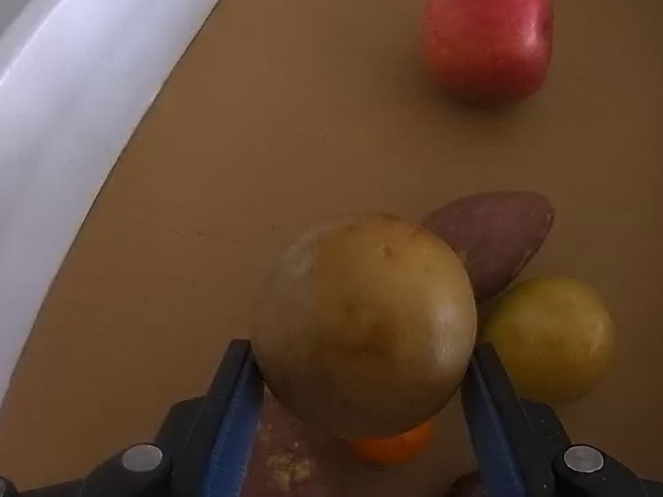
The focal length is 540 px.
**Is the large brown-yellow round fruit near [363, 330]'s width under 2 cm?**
No

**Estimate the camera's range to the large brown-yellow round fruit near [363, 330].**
Around 3.8 in.

